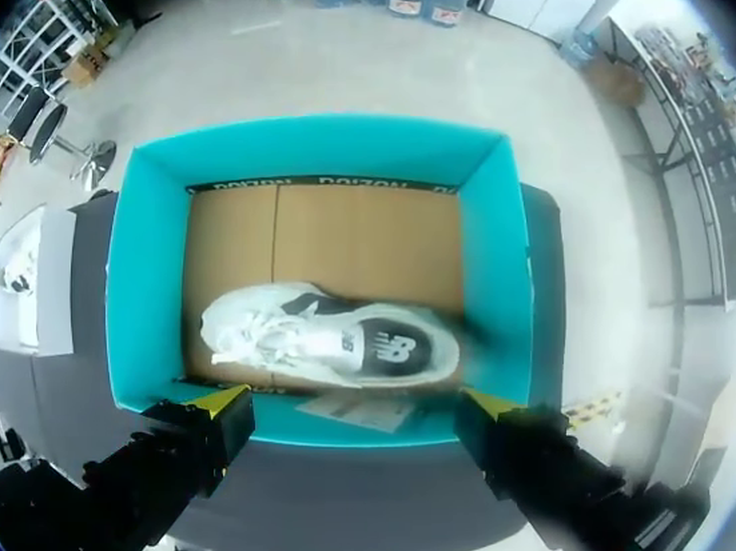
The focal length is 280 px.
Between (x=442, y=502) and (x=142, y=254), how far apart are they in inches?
21.59

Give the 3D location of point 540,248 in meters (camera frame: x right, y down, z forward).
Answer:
(0.271, -0.045, 0.385)

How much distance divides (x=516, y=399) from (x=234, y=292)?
12.94 inches

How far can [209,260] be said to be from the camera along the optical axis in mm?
345

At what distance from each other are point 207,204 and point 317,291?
0.21m

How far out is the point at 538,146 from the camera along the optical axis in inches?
15.89

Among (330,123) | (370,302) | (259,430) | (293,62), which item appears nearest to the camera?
(259,430)

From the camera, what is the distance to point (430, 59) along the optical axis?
1.335 feet

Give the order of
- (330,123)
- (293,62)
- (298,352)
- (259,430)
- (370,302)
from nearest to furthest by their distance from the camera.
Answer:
(259,430), (330,123), (298,352), (370,302), (293,62)

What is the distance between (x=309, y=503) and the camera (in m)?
0.32

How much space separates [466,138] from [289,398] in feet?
1.11

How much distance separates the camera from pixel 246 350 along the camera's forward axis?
0.822 ft

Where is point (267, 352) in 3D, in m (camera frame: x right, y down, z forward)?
(-0.097, 0.074, 0.255)

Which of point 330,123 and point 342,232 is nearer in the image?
point 330,123

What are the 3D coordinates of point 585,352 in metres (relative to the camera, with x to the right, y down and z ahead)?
(0.397, 0.133, 0.385)

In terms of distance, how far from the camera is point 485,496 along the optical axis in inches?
13.18

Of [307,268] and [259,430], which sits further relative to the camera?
[307,268]

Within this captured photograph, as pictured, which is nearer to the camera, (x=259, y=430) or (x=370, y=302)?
(x=259, y=430)

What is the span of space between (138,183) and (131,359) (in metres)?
0.19

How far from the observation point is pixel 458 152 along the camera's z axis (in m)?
0.27

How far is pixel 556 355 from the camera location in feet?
1.21

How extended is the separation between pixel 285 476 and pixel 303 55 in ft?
2.32

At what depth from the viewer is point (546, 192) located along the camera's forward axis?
398 millimetres
